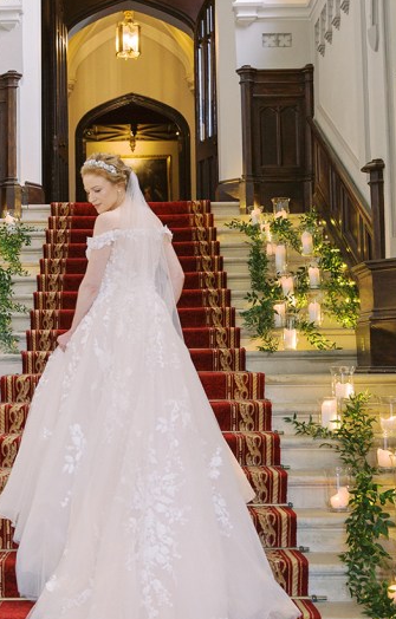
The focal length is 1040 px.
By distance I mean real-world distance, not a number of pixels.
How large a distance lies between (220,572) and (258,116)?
25.5ft

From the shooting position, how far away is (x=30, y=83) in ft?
35.2

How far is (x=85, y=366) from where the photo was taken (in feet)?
12.1

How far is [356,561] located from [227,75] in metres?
7.60

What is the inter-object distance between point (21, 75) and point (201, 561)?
809cm

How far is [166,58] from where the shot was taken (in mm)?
17935

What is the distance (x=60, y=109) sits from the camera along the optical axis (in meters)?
11.9

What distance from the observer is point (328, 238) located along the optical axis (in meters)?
8.83

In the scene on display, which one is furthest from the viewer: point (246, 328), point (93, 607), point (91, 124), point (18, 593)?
point (91, 124)

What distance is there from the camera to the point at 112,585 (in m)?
3.16

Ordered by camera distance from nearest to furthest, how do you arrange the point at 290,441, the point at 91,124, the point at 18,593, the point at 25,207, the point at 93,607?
the point at 93,607 → the point at 18,593 → the point at 290,441 → the point at 25,207 → the point at 91,124

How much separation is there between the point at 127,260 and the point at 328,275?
4.04m

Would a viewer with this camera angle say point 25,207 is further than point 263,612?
Yes

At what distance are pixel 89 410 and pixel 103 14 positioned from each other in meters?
12.1

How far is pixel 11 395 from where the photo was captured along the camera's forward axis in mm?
5649

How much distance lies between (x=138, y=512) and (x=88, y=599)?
1.00 ft

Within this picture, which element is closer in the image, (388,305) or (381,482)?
(381,482)

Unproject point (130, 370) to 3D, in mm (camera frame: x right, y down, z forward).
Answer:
(-232, 208, 3569)

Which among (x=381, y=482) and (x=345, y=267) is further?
(x=345, y=267)

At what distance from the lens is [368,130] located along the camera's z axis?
7939 millimetres

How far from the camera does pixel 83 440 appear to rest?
11.7ft

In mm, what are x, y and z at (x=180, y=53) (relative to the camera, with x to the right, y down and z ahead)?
(-302, -4359, 17606)

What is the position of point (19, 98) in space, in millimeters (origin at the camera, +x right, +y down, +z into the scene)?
(-1820, -2154, 10470)
